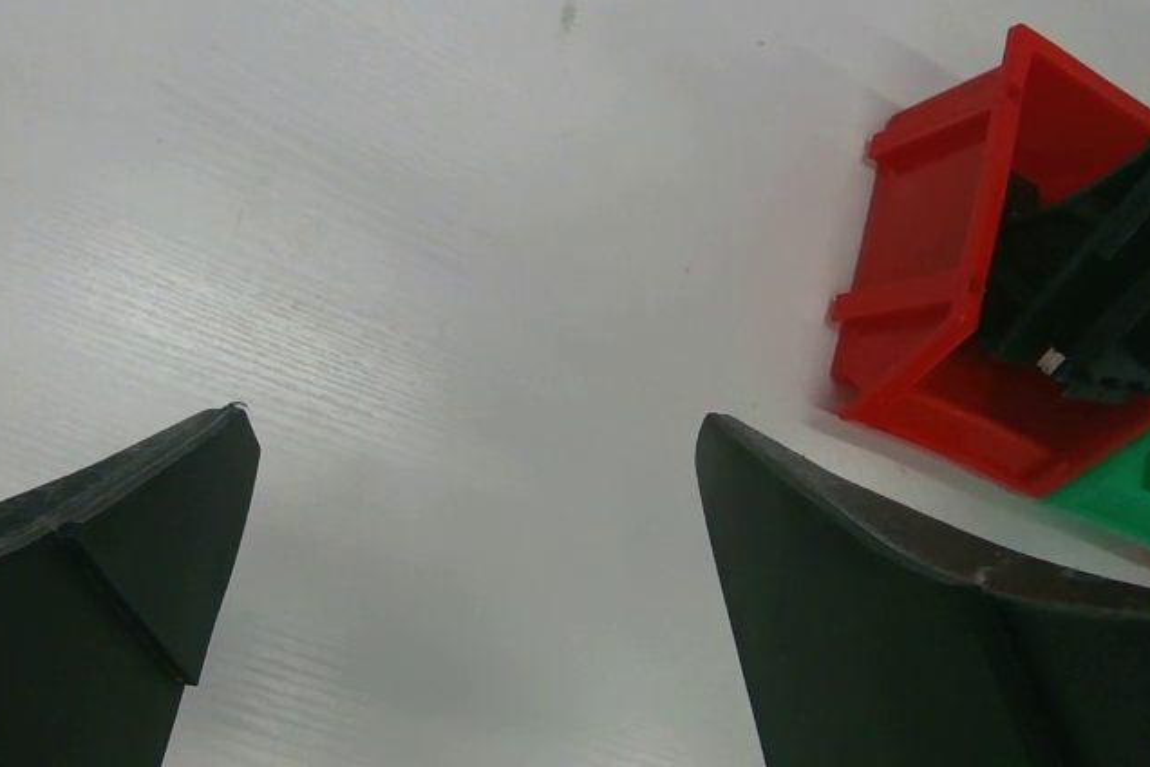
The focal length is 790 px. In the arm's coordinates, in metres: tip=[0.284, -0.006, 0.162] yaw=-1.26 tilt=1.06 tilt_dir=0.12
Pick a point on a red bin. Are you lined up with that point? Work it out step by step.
Red bin: at (946, 160)
Spot straight below the gripper: (355, 440)
Offset right in the picture ~ 0.249 m
Offset up in the picture ~ 0.125 m
Picture right, in the arm's axes = (cos(yaw), sin(yaw)) = (cos(-1.26), sin(-1.26)) = (0.306, -0.952)
Picture up, in the arm's axes = (-sin(yaw), cos(yaw)) = (0.952, 0.306)
Move = offset right * picture right + offset up * picture up = 0.249 * (0.306, -0.952) + 0.125 * (0.952, 0.306) = (0.195, -0.199) m
Target = tip + move = (0.284, -0.006) + (0.195, -0.199) = (0.479, -0.205) m
Length of the move = sqrt(0.195**2 + (-0.199)**2) = 0.279 m
Lined up (within 0.02 m)? 0.279 >= 0.02, so no
